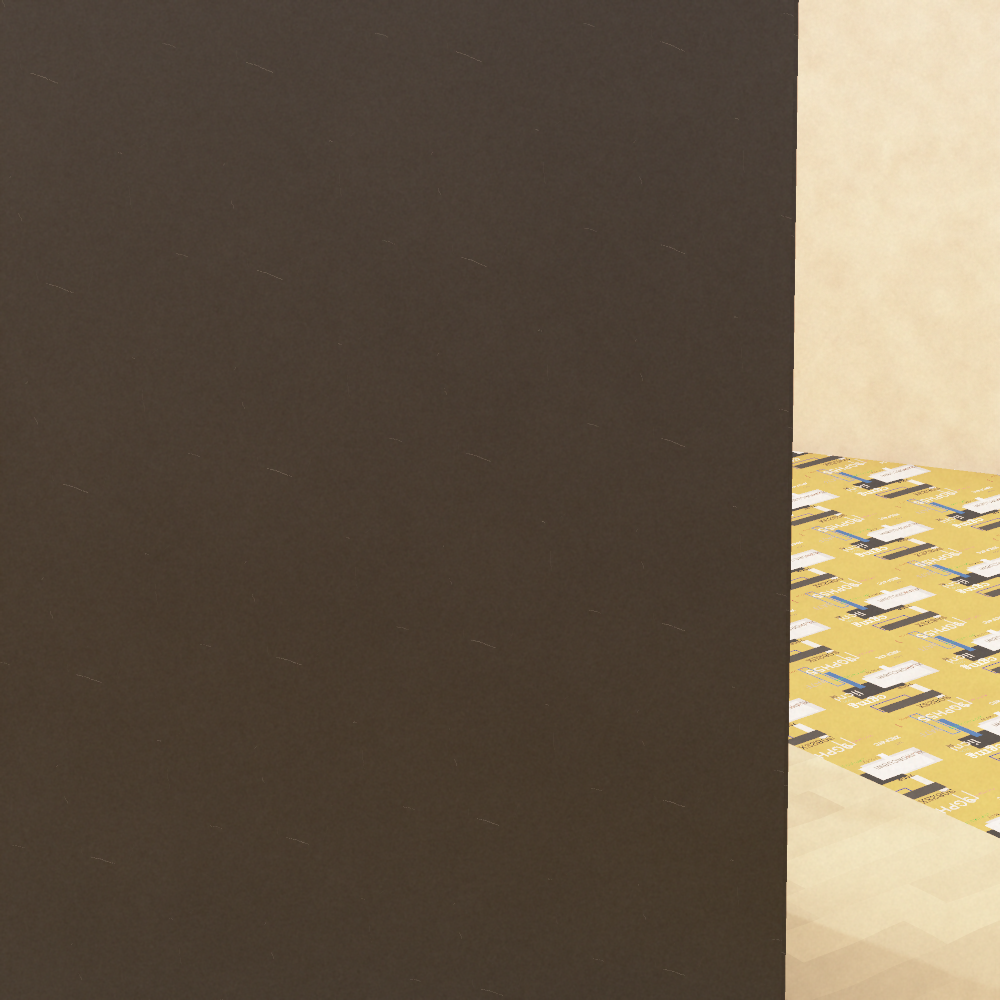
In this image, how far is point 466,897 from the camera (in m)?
1.096

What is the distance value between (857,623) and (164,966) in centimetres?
247.0

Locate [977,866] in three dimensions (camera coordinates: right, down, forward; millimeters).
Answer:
(241, 185, 1344)

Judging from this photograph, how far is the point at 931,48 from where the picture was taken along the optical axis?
3912 mm

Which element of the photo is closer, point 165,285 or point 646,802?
point 165,285

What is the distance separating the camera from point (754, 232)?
1.031 metres

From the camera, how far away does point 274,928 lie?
1084 mm

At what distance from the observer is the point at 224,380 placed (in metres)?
1.010

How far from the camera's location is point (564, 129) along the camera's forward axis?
1.005 metres

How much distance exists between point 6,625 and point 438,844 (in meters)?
0.199

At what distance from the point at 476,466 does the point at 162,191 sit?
0.535ft

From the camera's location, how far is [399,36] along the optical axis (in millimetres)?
982

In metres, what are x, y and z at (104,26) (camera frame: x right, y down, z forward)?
(-0.143, -0.171, 0.961)

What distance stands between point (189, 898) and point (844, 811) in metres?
0.456

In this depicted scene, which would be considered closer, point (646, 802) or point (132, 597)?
point (132, 597)

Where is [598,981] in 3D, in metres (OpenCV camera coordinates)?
(0.041, 0.202, 1.119)

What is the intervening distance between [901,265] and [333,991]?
10.041 ft

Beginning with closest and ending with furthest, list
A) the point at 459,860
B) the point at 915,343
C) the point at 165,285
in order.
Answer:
the point at 165,285 → the point at 459,860 → the point at 915,343

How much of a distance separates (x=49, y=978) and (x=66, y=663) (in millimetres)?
136

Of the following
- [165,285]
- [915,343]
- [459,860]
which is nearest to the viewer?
[165,285]

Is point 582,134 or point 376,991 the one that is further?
point 376,991

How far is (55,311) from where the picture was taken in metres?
0.990

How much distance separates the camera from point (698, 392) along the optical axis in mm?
1047
